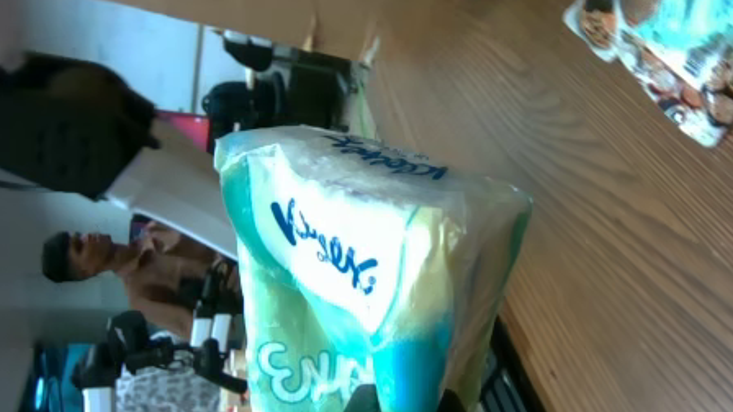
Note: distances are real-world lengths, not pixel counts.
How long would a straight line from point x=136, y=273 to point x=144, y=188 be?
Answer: 166.6 cm
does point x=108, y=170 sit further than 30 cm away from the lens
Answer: yes
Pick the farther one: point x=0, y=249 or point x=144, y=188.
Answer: point x=0, y=249
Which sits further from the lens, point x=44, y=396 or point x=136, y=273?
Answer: point x=44, y=396
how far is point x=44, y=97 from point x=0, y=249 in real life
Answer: 488.7 cm
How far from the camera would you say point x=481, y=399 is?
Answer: 48.9 cm
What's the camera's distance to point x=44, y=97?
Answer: 34.2 cm
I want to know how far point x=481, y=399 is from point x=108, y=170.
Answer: 36.7 cm
